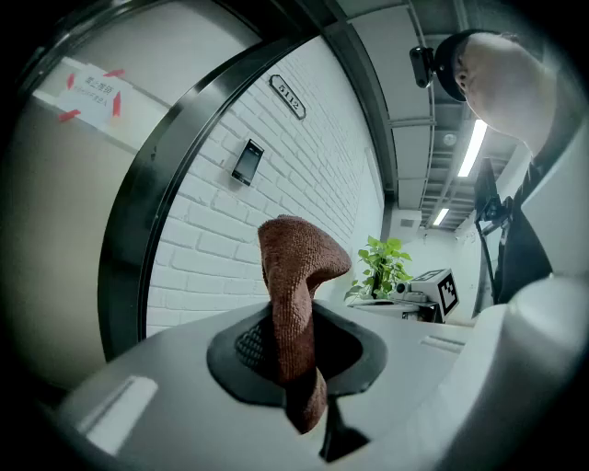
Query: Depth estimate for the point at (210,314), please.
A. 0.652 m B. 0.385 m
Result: B.
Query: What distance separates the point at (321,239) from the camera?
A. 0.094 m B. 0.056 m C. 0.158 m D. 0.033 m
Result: A.
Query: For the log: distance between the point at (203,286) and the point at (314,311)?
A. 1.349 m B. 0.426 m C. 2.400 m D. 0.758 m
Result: B.
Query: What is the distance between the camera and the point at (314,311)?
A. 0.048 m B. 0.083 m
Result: B.
